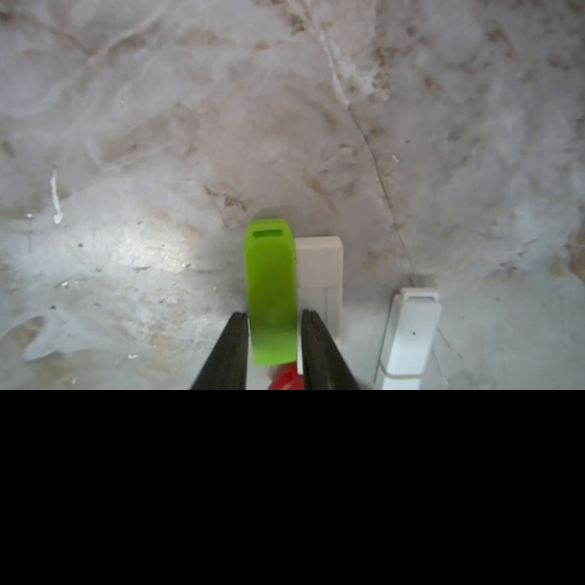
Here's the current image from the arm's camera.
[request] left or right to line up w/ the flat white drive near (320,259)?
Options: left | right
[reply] right
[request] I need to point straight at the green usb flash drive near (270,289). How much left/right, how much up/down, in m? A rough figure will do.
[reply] Left: 0.00 m, up: 0.02 m.
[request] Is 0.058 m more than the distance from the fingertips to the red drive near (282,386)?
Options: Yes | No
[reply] Yes
